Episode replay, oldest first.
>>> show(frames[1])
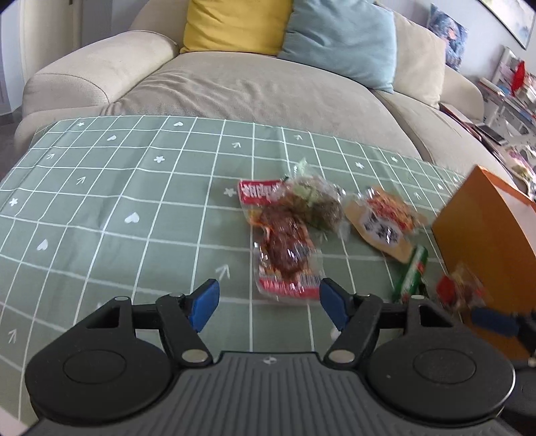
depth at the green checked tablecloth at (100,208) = 22 centimetres.
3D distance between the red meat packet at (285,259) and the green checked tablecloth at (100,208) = 19 centimetres.
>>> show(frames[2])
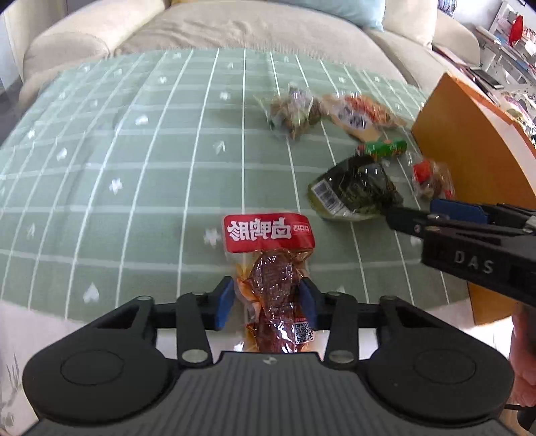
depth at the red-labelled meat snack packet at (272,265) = 15 centimetres.
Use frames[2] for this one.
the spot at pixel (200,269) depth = 18 centimetres.
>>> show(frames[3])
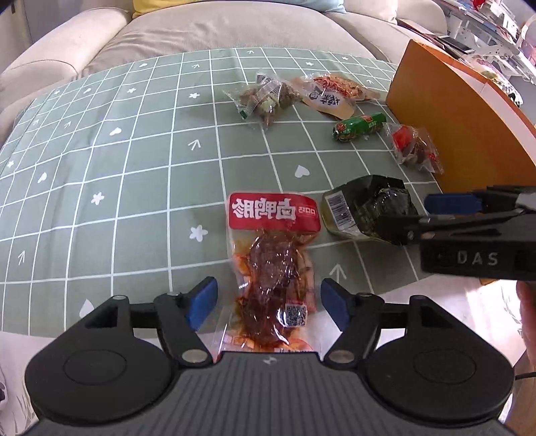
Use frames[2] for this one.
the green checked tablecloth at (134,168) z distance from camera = 21 centimetres.
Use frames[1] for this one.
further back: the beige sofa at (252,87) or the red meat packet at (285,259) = The beige sofa.
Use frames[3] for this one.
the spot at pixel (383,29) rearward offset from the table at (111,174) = 42 centimetres.
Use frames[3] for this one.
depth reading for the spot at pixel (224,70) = 32 centimetres.
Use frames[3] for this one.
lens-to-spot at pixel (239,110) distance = 24 centimetres.
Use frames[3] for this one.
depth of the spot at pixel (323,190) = 22 centimetres.
